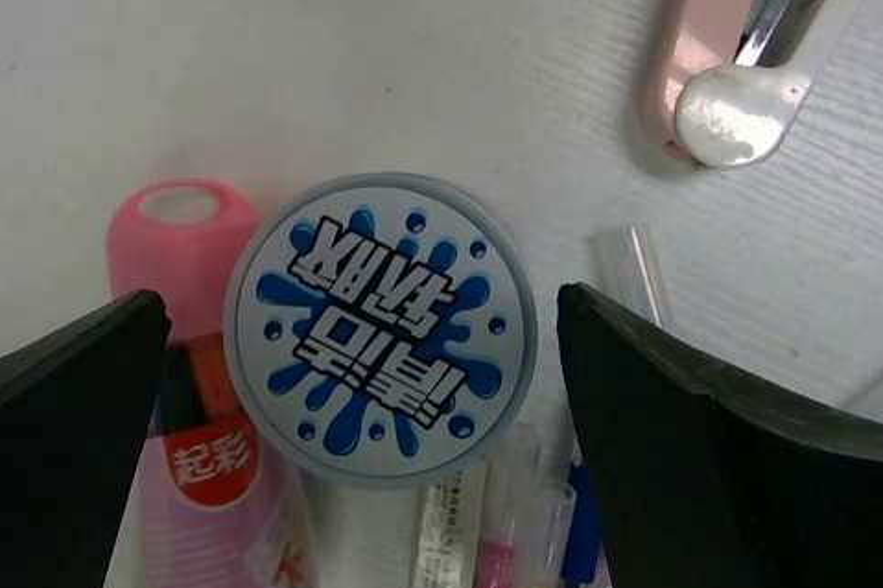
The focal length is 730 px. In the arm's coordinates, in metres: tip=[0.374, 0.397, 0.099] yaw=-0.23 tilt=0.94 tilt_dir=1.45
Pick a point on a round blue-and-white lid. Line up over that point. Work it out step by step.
Round blue-and-white lid: at (382, 332)
Where the gripper would land: (359, 302)
Offset right in the image ≈ 0.005 m
Offset up in the image ≈ -0.005 m
Image right, in the arm's axes = (cos(yaw), sin(yaw)) = (cos(-0.23), sin(-0.23)) = (0.974, -0.228)
Image up, in the arm's axes = (-sin(yaw), cos(yaw)) = (0.228, 0.974)
Move = offset right × image right + offset up × image up = 0.005 × (0.974, -0.228) + (-0.005) × (0.228, 0.974) = (0.004, -0.006) m
Goal = tip + move = (0.374, 0.397) + (0.004, -0.006) = (0.378, 0.391) m
Distance to move = √(0.004² + (-0.006)²) = 0.007 m
Already lined up (within 0.02 m)? 0.007 < 0.02, so yes
